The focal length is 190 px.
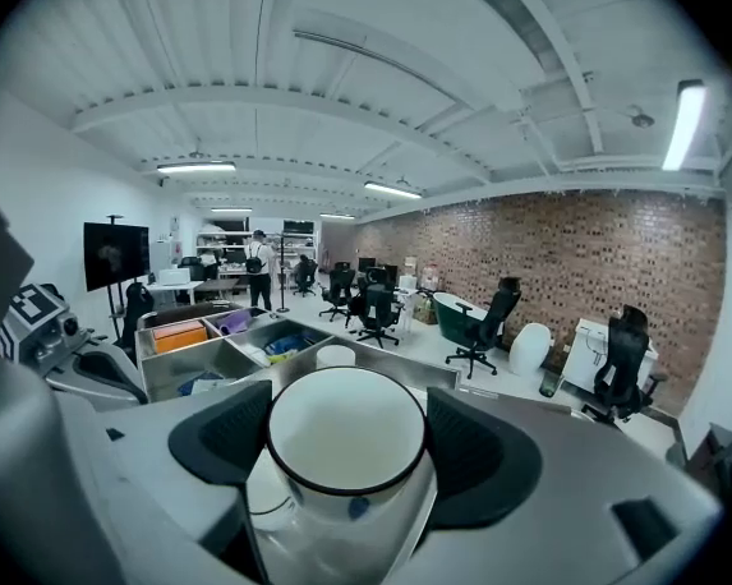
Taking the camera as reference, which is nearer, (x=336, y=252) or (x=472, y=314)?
(x=472, y=314)

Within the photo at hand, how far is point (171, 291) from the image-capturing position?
8.026 ft

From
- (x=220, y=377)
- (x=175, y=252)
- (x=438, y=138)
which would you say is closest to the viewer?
(x=220, y=377)

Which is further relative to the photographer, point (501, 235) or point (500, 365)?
point (501, 235)

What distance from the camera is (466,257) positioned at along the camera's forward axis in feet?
11.11

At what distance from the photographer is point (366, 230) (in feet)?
17.70

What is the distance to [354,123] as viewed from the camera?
162.5 centimetres

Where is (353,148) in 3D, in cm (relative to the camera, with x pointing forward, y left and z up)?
(247.9, 15.9, 214.8)

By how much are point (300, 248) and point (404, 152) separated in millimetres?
3570

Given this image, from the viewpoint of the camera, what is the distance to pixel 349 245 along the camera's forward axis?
5.35 m

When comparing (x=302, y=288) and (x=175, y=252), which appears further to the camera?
(x=302, y=288)

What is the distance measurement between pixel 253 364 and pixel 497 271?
3529mm

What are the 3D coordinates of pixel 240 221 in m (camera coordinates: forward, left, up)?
(4.438, 3.373, 1.941)

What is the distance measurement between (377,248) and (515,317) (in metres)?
4.11

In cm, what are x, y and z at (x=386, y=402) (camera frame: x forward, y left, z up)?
(8.7, -1.1, -5.4)

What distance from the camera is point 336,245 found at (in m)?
5.24

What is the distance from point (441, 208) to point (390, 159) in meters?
1.65

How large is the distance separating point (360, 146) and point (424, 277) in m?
2.74

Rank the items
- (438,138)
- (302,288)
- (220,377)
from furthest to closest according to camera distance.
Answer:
(302,288) → (438,138) → (220,377)

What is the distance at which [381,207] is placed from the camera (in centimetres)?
492.2

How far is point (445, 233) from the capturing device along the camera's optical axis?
3773mm

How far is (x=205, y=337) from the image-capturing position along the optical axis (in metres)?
0.48

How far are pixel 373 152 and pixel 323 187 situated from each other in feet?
6.29
